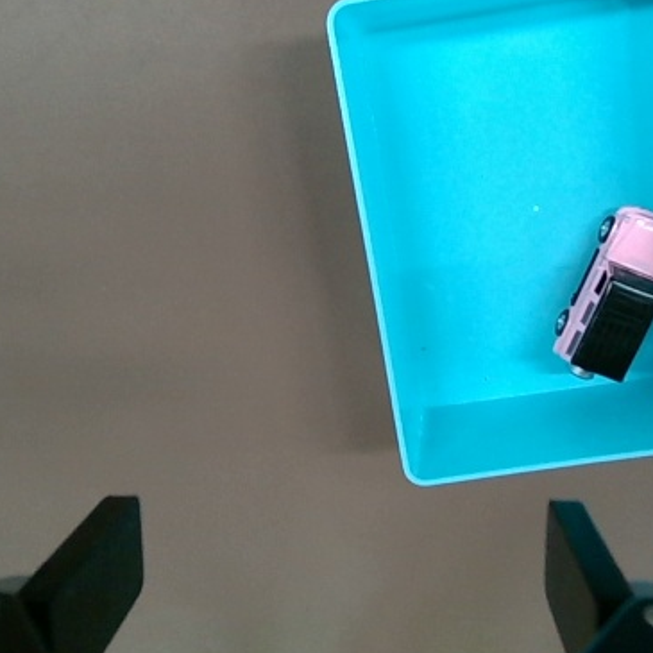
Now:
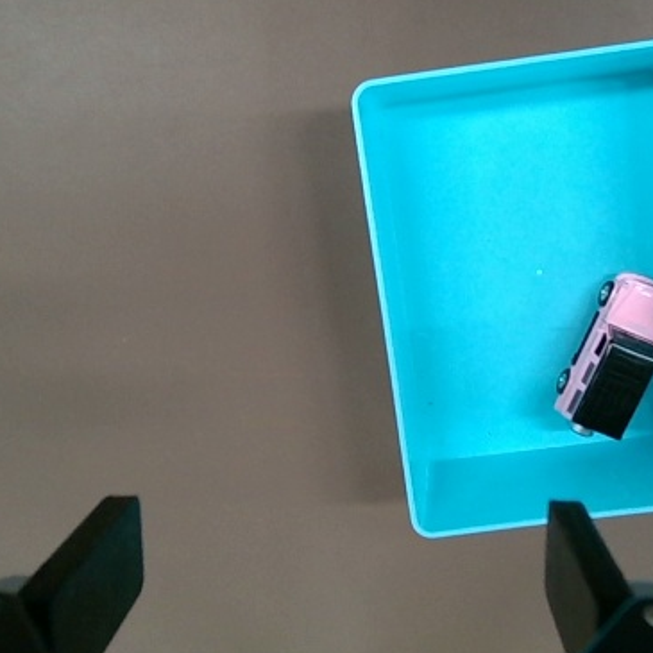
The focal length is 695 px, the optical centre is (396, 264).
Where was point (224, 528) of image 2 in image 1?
[214, 480]
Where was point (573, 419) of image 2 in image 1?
[572, 361]
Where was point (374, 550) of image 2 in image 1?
[369, 499]
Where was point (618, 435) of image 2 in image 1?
[619, 377]
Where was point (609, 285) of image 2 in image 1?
[609, 220]
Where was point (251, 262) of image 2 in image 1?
[230, 204]
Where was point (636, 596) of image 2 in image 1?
on the gripper
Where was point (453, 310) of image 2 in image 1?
[445, 250]
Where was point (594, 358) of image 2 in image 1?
[594, 297]
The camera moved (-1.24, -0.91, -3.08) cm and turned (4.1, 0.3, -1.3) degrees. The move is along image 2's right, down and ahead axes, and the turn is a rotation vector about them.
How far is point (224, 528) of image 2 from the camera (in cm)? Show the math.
In image 1: (214, 480)
Lens distortion: small
Corrected for the turn = (214, 480) rotated by (-4.1, -0.3, 1.3) degrees = (200, 532)
Parallax in x = 200 − 224 = -24 px
Pixels from centre = 200 − 396 = -196 px
Depth = (focal length × move right − pixels from centre × move ahead) / parallax = (695 × (-1.24) − (-196) × (-3.08)) / (-24) = (-861.8 − 603.68) / (-24) = -1465.48 / (-24) = 61.1 cm
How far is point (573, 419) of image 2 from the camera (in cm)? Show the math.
In image 1: (572, 361)
Lens distortion: small
Corrected for the turn = (572, 361) rotated by (-4.1, -0.3, 1.3) degrees = (568, 416)
Parallax in x = 568 − 573 = -5 px, too small to triangulate
Estimated depth ≈ 52.8 cm
